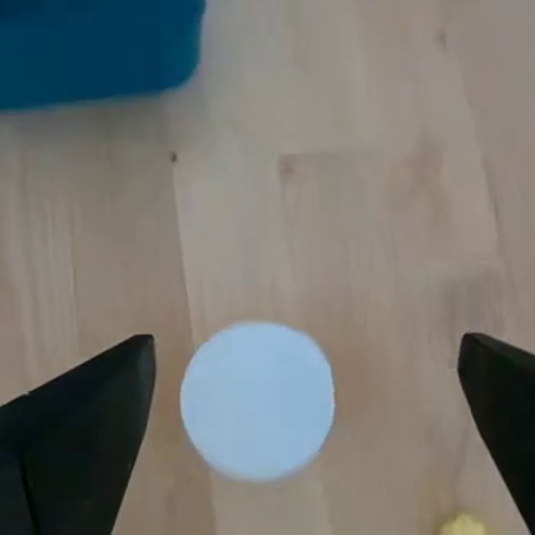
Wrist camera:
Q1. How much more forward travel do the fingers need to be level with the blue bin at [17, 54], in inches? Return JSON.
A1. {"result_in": 3.3}

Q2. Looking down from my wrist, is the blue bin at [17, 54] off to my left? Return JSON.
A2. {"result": true}

